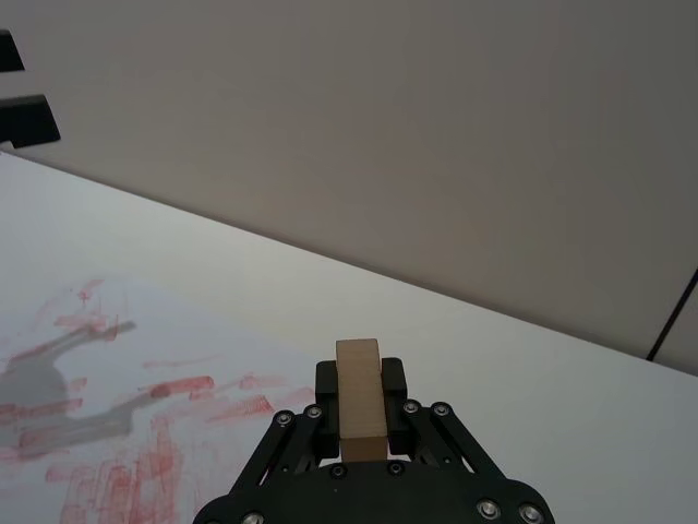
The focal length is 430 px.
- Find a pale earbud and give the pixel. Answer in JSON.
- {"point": null}
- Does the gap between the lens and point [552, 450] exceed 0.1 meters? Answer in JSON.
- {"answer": true}
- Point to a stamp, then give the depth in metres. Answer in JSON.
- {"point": [360, 401], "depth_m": 0.151}
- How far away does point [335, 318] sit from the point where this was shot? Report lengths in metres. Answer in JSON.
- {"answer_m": 0.388}
